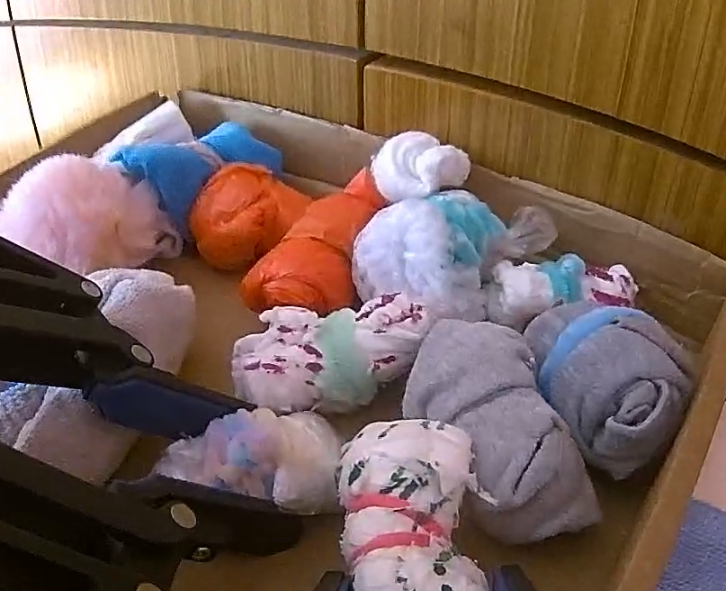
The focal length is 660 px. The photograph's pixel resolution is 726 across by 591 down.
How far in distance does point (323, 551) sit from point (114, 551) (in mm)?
61

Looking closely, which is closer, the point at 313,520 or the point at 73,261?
the point at 313,520

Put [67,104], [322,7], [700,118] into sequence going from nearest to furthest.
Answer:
[700,118] < [322,7] < [67,104]

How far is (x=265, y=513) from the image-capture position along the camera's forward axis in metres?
0.142

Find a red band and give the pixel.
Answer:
(390, 542)

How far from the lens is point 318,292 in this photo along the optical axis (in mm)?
200

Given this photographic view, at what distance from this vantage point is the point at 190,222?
0.238 metres

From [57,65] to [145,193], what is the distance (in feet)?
0.726

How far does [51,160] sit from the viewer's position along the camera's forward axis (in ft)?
0.692

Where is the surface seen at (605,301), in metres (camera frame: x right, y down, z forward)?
(0.075, 0.000, 0.195)

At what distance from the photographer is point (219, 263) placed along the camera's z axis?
0.236 metres

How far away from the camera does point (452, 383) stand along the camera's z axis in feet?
0.502

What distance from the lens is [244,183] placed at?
0.240 m

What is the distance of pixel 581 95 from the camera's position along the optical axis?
21.6cm

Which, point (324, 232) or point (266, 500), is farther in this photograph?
point (324, 232)

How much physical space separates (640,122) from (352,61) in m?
0.114

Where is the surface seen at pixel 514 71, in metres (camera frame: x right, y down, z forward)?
(0.053, -0.084, 0.226)

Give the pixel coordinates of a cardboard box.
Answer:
(713, 358)

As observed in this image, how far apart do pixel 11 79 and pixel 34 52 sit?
0.050 meters
